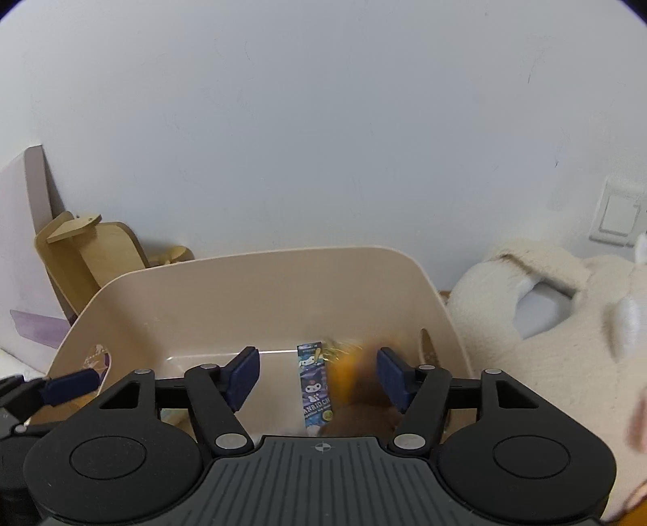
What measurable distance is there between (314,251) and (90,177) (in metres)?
0.359

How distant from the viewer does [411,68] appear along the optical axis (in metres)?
0.218

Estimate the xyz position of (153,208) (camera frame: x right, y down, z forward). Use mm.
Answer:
(-226, -99, 347)

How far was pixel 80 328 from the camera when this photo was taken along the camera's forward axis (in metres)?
0.206

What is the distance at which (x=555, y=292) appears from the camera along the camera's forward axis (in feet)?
0.837

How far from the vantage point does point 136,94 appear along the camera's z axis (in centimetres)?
24.6

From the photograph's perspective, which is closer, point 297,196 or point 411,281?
point 411,281

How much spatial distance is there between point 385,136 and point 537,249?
7.27 inches

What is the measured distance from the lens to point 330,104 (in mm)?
252

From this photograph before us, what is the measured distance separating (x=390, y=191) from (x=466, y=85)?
141mm

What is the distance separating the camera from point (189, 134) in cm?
28.1

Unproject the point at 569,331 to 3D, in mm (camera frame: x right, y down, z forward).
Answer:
(168, 34, 156)

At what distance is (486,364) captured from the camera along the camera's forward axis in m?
0.190

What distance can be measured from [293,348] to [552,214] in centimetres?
34.3

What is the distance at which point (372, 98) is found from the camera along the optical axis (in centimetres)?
24.3

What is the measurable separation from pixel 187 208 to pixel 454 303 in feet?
1.052

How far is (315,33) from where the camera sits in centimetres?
20.6

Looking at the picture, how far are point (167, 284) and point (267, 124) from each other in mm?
185

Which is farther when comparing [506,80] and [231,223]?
[231,223]

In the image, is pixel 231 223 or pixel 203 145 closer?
pixel 203 145

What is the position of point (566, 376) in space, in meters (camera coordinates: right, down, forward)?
(0.151, 0.058, 0.137)
